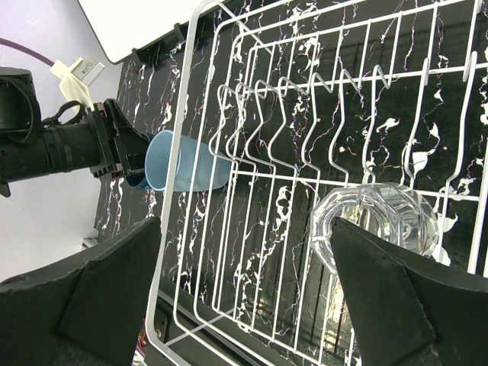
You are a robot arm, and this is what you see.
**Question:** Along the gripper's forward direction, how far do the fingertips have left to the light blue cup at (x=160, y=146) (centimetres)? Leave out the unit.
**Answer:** 23.3

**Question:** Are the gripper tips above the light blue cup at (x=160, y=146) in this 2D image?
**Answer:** no

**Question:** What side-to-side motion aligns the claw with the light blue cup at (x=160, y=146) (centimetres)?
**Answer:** left by 11.9

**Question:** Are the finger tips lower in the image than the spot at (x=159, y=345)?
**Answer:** no

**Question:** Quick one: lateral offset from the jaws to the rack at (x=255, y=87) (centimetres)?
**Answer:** right by 1.4

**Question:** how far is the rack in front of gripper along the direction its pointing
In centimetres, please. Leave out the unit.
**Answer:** 29.6

